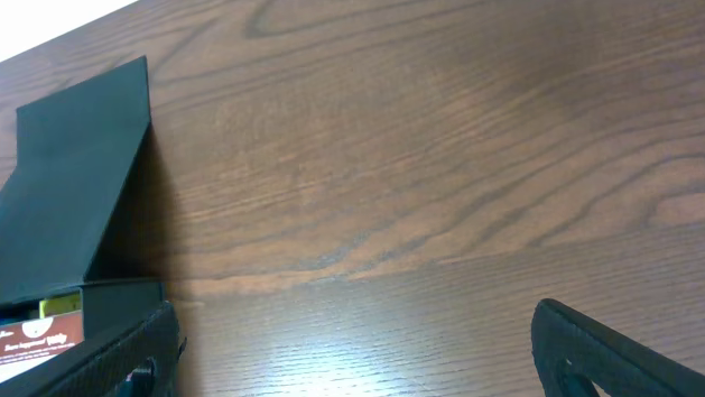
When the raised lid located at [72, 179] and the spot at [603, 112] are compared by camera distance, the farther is the raised lid located at [72, 179].
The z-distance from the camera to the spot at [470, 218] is 280 millimeters.
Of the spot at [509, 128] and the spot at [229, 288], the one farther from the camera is the spot at [229, 288].
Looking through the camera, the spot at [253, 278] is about 325 millimeters away.
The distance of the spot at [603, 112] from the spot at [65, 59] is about 569 millimeters.
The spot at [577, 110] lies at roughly 268 millimeters from the camera.
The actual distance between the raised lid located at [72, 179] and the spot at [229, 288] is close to 207 millimeters.
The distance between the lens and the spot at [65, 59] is 434 millimeters.
